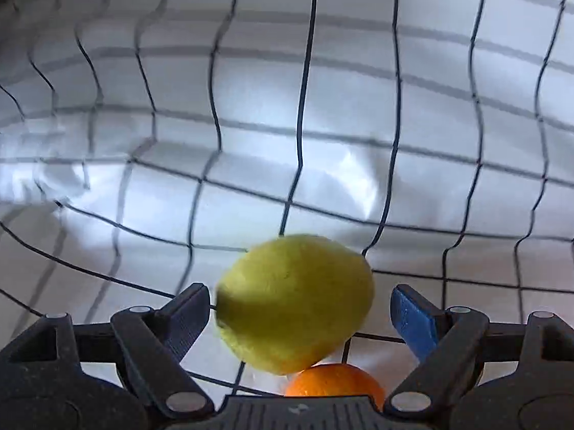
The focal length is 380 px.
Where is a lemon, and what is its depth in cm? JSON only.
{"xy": [294, 303], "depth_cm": 13.8}
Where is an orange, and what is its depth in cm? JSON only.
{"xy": [335, 379], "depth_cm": 13.3}
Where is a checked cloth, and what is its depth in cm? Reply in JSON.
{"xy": [345, 86], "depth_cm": 18.1}
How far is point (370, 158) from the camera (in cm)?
18.1
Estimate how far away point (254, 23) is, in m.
0.198
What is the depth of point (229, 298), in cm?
14.6
